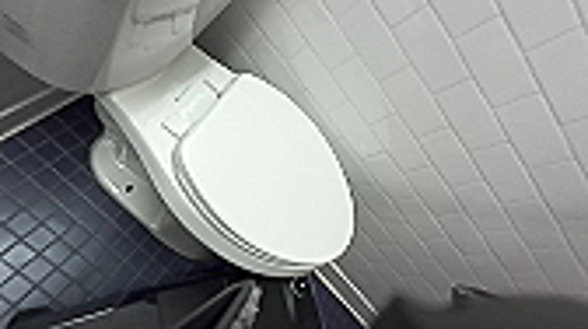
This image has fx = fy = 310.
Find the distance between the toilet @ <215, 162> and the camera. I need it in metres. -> It's roughly 0.558 metres from the lens.
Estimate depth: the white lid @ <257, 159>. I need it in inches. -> The white lid @ <257, 159> sits about 24.5 inches away.
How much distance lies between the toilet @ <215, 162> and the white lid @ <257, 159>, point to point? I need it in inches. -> They're about 3.7 inches apart.
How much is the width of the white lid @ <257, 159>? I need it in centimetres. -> About 40.6 centimetres, judging by the image.
